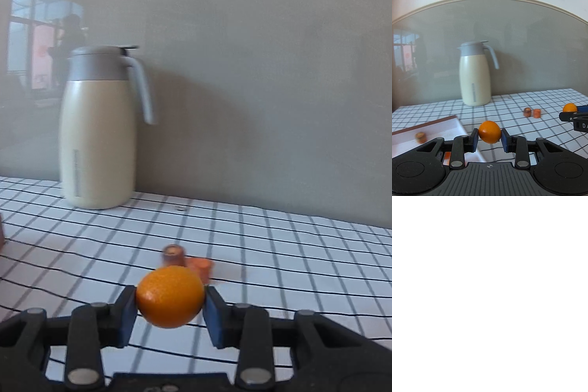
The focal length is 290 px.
1. 1000 millimeters: is the spot at (278, 161) farther than that from the camera? Reply YES or NO.
NO
2. The spot at (348, 277) — depth?
That's 373 millimeters.
3. how far away is the spot at (75, 129) from the camera in this shot
Maybe 432 millimeters.
4. What's the distance from my viewpoint to the spot at (367, 296)?
About 334 millimeters from the camera.
5. Tell me how far into the scene the spot at (257, 193) sits, measured from the camera.
Approximately 575 millimeters.
6. At what distance from the camera does the spot at (271, 286) appear?
The camera is 343 millimeters from the spot at (271, 286).
7. What is the distance between the camera and the spot at (205, 214)?
Roughly 516 millimeters from the viewpoint.
